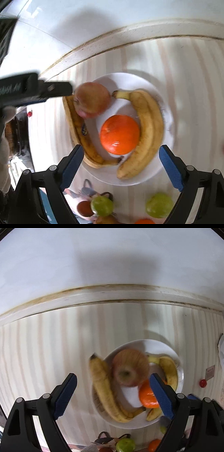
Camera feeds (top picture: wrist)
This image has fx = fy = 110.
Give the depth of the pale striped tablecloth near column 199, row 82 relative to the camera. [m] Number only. 0.141
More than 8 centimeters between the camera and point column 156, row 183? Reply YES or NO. YES.
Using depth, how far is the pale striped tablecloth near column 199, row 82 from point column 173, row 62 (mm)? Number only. 64
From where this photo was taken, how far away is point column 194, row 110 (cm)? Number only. 14.5
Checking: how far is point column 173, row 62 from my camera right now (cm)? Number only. 16.6
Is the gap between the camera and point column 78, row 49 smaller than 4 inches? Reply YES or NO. NO.
